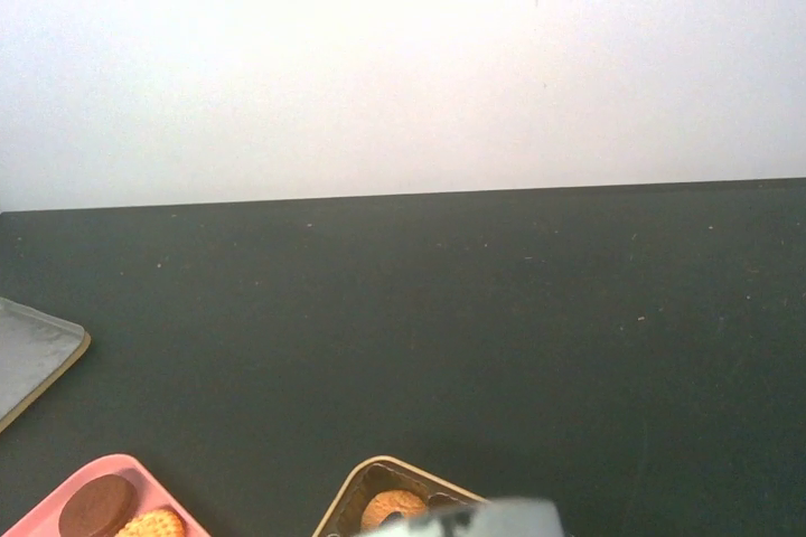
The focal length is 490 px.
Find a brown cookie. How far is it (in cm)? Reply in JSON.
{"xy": [99, 509], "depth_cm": 32.3}
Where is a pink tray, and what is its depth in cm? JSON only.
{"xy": [122, 469], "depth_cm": 35.6}
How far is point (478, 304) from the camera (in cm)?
43.1
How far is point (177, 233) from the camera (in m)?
0.57
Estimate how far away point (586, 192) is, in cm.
52.5
